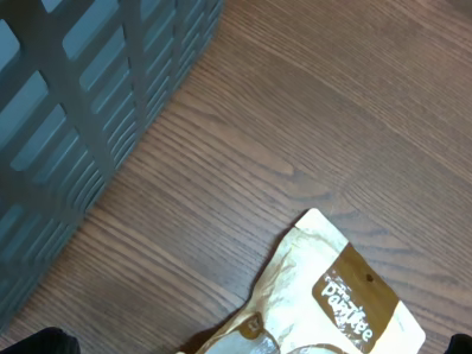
**Question:** If a printed copy of the photo were rotated by 180 degrees once, where would the snack bag @ (323, 337) be, left or right?
**Answer:** left

**Question:** Suppose another picture is butted against this photo's right edge. Is the snack bag @ (323, 337) nearer that shared border than the opposite edge?
**Answer:** yes

